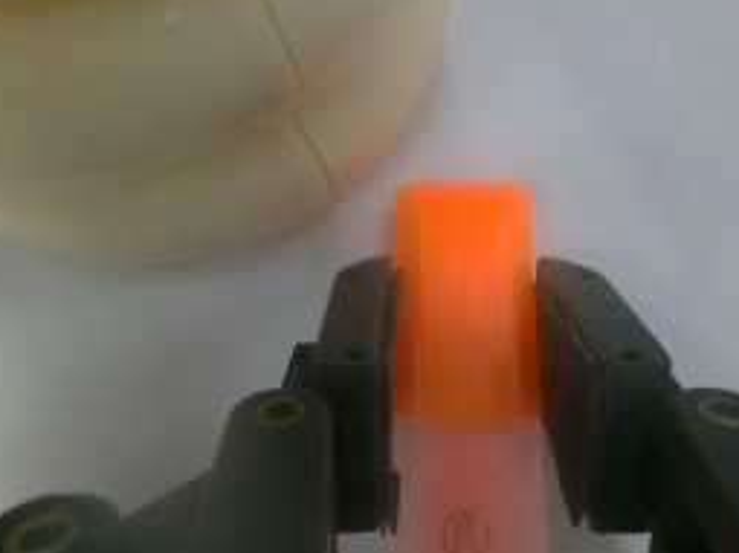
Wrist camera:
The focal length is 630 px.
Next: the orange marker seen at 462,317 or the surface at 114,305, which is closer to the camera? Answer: orange marker seen at 462,317
